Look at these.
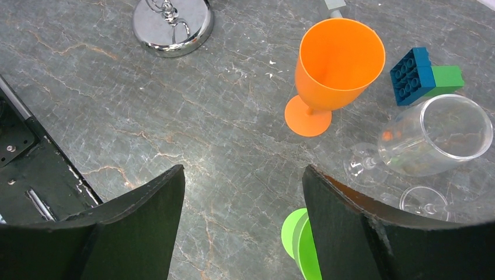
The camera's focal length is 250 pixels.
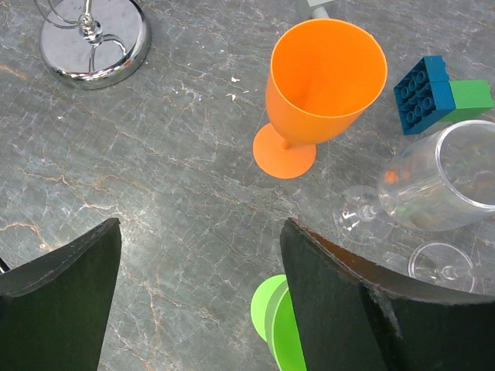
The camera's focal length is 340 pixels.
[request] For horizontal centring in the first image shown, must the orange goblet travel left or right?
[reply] Left
